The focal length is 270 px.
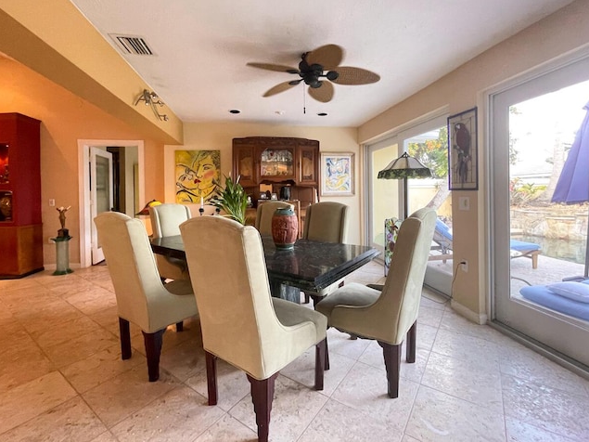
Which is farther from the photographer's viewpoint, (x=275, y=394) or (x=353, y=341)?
(x=353, y=341)

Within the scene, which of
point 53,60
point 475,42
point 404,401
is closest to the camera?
point 404,401

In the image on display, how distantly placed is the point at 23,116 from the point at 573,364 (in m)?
6.50

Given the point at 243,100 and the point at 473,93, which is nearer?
the point at 473,93

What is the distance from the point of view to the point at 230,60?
2.44 m

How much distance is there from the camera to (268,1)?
5.56ft

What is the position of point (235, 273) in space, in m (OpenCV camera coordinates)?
(-0.24, 0.21, 1.06)

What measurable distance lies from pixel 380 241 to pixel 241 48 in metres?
3.64

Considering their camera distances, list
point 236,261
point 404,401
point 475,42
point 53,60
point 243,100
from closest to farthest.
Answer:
point 236,261
point 404,401
point 53,60
point 475,42
point 243,100

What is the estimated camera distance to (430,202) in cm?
326

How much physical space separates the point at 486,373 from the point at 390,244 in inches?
63.9

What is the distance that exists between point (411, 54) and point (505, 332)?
247 centimetres

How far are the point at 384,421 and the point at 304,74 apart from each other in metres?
2.45

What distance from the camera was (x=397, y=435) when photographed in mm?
1232

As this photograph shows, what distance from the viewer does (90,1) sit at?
5.57ft

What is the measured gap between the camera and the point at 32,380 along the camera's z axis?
1.65 meters

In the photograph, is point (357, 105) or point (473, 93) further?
point (357, 105)

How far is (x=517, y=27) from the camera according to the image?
1.93 meters

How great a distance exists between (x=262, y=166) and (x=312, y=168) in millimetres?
853

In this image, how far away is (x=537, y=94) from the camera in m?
1.97

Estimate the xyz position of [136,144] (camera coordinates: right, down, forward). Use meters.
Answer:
(-2.65, -1.29, 4.47)

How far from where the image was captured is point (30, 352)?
196cm

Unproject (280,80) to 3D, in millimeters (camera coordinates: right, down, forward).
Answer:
(-151, -1530, 2896)
